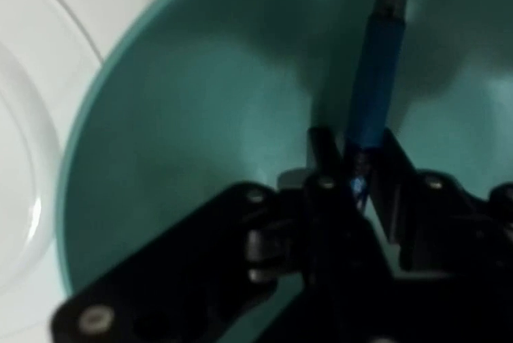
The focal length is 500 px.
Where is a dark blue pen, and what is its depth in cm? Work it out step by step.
Location: (384, 30)
Edge pixels: (354, 78), (392, 85)
Span in the image = sqrt((392 - 354)^2 + (85 - 78)^2) = 39 px
Physical span: about 1.1 cm
Distance from the camera = focal length * physical span / span in the image = 500 * 1.1 / 39 = 14.1 cm
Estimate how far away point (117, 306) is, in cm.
8.6
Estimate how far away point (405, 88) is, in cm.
16.4
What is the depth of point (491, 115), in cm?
16.4
